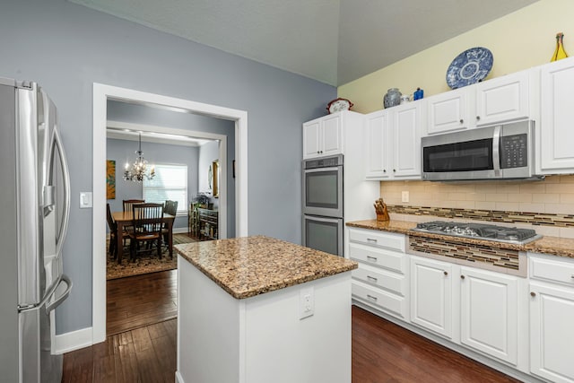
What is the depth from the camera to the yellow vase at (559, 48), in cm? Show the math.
Edge pixels: (556, 33), (562, 59)
Actual size parallel to the image plane ~ 18.7 cm
Apparent size = sqrt((562 - 556)**2 + (59 - 33)**2) = 27 px
Focal length ~ 270 px
Distance from the camera = focal length * actual size / apparent size = 270 * 18.7 / 27 = 187.0 cm
